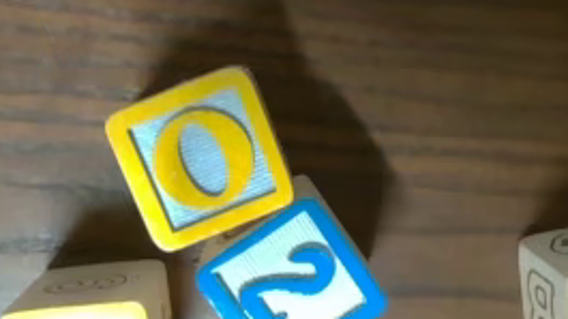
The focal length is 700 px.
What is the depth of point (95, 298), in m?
0.14
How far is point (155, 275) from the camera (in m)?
0.16
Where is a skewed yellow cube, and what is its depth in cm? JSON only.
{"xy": [193, 140], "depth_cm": 13.5}
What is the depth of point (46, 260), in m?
0.17
